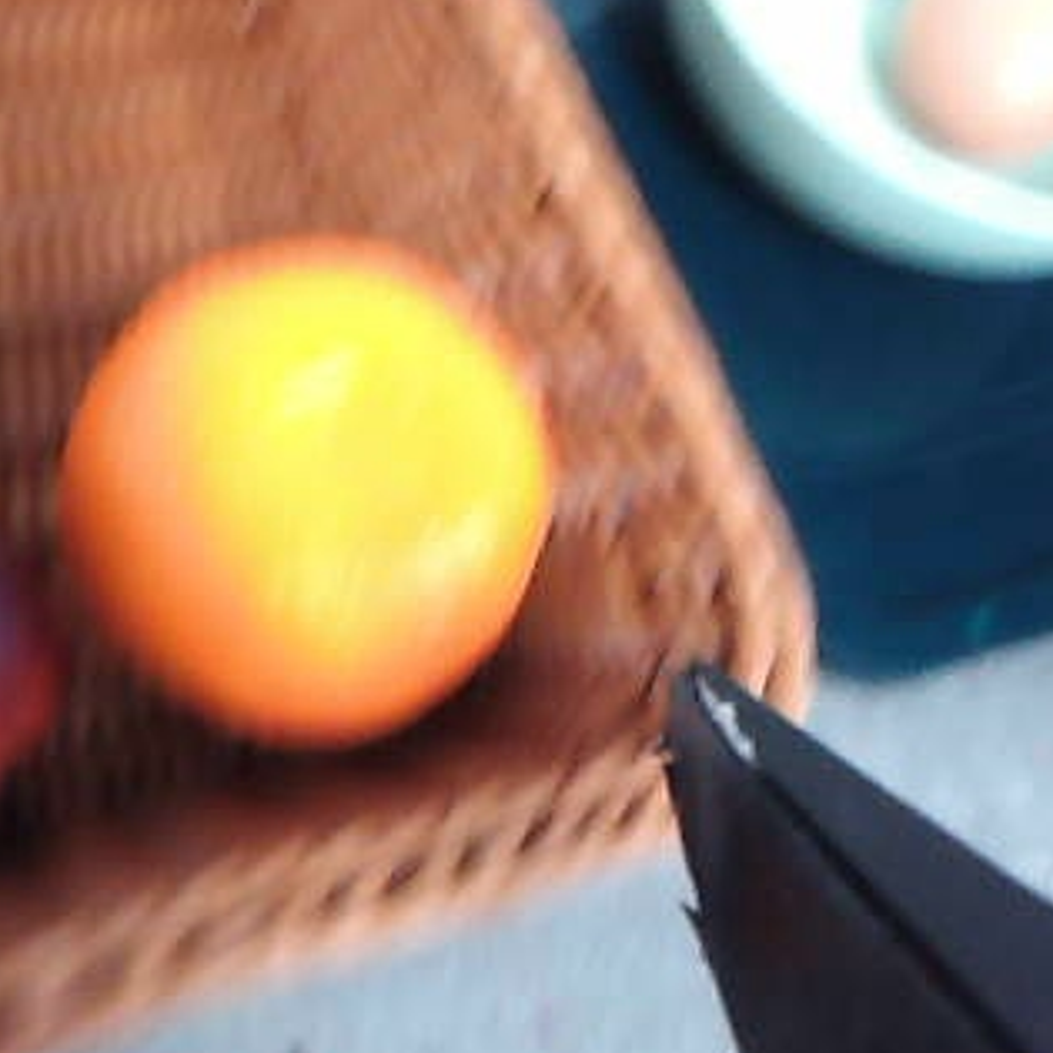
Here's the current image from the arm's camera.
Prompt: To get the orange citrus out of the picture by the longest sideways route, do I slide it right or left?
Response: right

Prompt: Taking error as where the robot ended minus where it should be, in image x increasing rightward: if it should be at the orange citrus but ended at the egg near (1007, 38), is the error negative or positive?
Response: positive

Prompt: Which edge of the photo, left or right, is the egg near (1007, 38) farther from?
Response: left

